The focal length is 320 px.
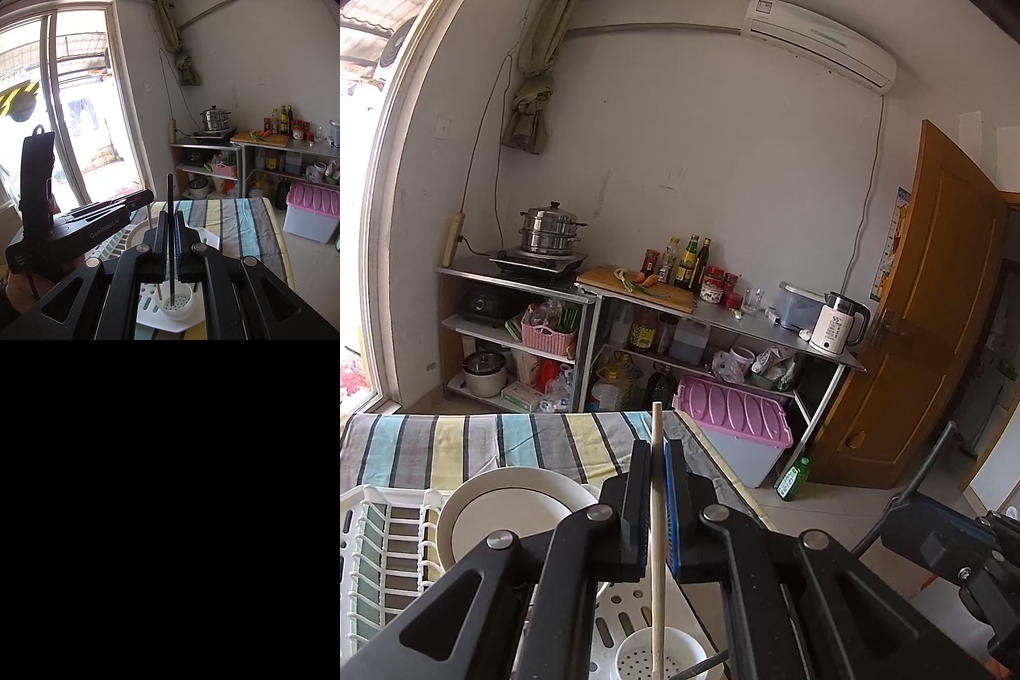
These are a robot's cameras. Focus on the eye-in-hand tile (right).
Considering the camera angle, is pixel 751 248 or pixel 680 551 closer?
pixel 680 551

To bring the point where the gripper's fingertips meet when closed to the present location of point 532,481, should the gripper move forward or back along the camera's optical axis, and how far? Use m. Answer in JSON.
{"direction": "forward", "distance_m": 0.130}

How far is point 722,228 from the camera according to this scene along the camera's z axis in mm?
1489

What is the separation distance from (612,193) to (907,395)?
71.52 inches

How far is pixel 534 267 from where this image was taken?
1099mm

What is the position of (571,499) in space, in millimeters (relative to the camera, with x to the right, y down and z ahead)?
(-97, 144, 255)

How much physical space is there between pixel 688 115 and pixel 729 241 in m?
0.69

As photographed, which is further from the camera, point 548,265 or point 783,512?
point 783,512

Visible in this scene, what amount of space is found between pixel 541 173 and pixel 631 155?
471 mm

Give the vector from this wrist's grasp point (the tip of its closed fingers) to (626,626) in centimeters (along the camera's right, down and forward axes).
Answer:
(-3.6, 21.6, 7.7)

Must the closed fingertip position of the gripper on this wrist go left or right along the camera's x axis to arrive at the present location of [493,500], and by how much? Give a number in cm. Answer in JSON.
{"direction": "left", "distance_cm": 15.7}

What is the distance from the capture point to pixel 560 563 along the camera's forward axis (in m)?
0.05

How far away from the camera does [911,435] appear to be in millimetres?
1461

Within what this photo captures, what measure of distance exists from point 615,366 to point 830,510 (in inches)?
52.95

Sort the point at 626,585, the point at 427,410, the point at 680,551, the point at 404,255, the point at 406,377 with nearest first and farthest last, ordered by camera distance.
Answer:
the point at 680,551 < the point at 626,585 < the point at 404,255 < the point at 406,377 < the point at 427,410

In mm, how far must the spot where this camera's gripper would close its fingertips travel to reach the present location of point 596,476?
307

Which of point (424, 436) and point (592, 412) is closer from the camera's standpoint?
point (424, 436)

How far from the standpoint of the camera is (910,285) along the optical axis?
3.805ft

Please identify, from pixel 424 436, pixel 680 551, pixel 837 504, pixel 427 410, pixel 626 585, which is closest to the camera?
pixel 680 551

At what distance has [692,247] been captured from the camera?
4.822ft

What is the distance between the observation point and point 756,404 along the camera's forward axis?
1.52 metres

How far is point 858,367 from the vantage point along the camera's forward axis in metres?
1.20

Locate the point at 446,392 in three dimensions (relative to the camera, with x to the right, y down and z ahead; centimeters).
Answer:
(-117.9, 24.4, 129.8)

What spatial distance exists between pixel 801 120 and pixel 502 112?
1437mm

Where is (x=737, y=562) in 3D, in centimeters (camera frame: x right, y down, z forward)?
(1.4, 4.9, 5.8)

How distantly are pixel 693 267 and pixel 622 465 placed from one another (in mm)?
1197

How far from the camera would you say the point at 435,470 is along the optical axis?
28.9cm
